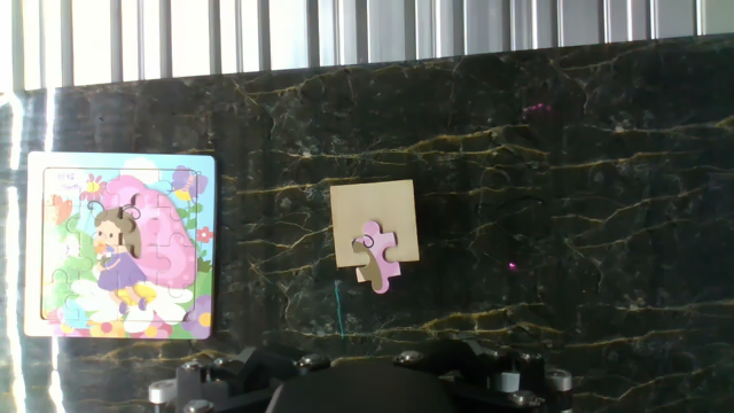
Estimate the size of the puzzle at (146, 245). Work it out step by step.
Physical size ≈ 14.7 cm
Endpoints: (27, 243), (213, 247)
Size in the image = sqrt((213 - 27)^2 + (247 - 243)^2) = 186 px
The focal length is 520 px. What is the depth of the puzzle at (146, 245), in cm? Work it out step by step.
Distance from the camera = focal length * physical size / size in the image = 520 * 14.7 / 186 = 41.1 cm
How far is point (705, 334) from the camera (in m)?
0.428
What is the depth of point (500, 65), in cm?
42.8
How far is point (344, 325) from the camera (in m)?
0.424
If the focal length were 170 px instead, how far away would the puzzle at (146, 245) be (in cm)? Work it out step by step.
Distance from the camera = focal length * physical size / size in the image = 170 * 14.7 / 186 = 13.4 cm
